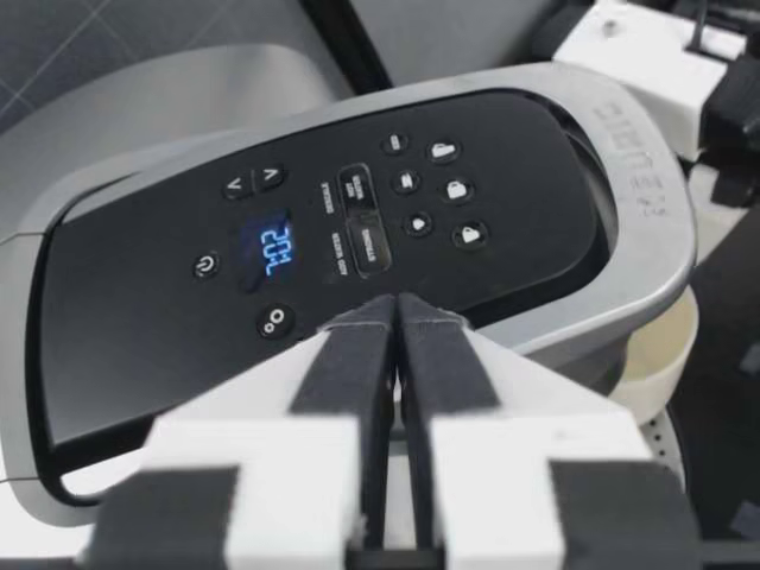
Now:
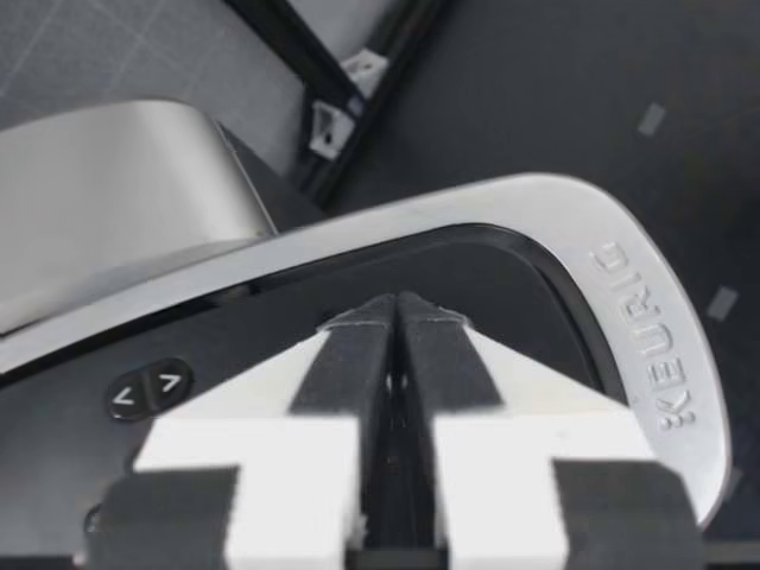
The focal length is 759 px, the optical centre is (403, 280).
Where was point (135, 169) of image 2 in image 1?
[256, 81]
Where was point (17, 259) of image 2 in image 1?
[161, 126]
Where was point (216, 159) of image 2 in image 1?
[315, 86]
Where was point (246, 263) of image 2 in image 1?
[332, 111]
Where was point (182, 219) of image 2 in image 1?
[286, 109]
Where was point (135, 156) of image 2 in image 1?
[257, 74]
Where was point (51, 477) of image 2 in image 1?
[163, 246]
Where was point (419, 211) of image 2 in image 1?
[464, 81]
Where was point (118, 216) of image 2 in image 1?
[239, 104]
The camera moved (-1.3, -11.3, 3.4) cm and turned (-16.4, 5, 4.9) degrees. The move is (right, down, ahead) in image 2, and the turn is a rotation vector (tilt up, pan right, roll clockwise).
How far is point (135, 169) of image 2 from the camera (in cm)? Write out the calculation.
In image 1: (256, 81)
Lens distortion: small
Without the rotation = (256, 81) rotated by (16.4, -5, -4.9) degrees = (132, -167)
Shift in y = -167 - 169 = -336 px
Pixels from centre = -167 - 280 = -447 px
Depth = (focal length · move down - pixels from centre · move ahead) / shift = (759 · (-11.3) - (-447) · 3.4) / (-336) = (-8576.7 - (-1519.8)) / (-336) = -7056.9 / (-336) = 21.0 cm
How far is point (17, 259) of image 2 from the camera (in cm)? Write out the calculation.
In image 1: (161, 126)
Lens distortion: small
Without the rotation = (161, 126) rotated by (16.4, -5, -4.9) degrees = (30, -103)
Shift in y = -103 - 259 = -362 px
Pixels from centre = -103 - 280 = -383 px
Depth = (focal length · move down - pixels from centre · move ahead) / shift = (759 · (-11.3) - (-383) · 3.4) / (-362) = (-8576.7 - (-1302.2)) / (-362) = -7274.5 / (-362) = 20.1 cm
